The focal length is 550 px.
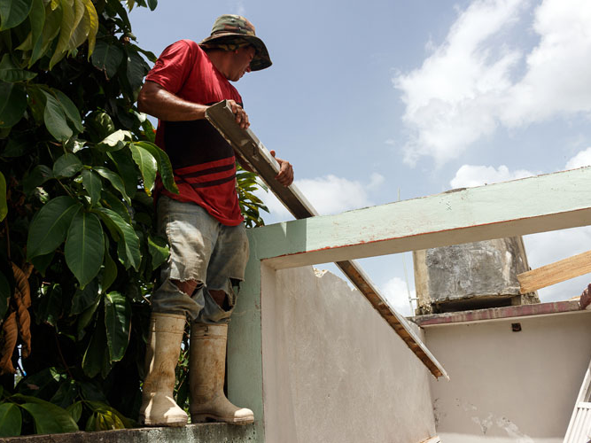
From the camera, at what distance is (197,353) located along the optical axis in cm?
195

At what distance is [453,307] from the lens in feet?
23.9

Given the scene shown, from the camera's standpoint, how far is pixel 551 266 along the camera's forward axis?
6510 mm

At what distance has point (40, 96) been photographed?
1311 mm

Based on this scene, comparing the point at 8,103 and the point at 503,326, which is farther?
the point at 503,326

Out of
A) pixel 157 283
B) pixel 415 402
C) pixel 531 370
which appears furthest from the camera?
pixel 531 370

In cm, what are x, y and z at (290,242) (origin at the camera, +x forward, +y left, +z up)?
(224, 2, -9)

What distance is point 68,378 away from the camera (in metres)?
1.67

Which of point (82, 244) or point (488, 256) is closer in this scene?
point (82, 244)

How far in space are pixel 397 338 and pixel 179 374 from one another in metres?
2.46

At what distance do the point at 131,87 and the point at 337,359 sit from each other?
201 centimetres

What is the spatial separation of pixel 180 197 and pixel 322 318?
4.89ft

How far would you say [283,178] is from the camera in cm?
217

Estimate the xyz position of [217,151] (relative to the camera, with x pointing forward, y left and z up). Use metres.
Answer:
(2.06, 0.29, 0.26)

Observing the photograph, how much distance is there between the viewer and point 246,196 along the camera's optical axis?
281 centimetres

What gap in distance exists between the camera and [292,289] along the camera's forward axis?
2750 mm

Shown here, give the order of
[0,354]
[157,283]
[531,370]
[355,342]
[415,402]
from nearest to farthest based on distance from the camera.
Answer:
[0,354]
[157,283]
[355,342]
[415,402]
[531,370]

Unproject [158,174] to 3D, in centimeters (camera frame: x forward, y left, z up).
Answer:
(199, 50, 17)

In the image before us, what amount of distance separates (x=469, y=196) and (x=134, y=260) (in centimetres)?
125

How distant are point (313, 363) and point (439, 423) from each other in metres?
4.01

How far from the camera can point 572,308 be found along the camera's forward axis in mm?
5936

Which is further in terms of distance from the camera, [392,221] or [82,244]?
[392,221]

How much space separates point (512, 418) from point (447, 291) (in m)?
1.71
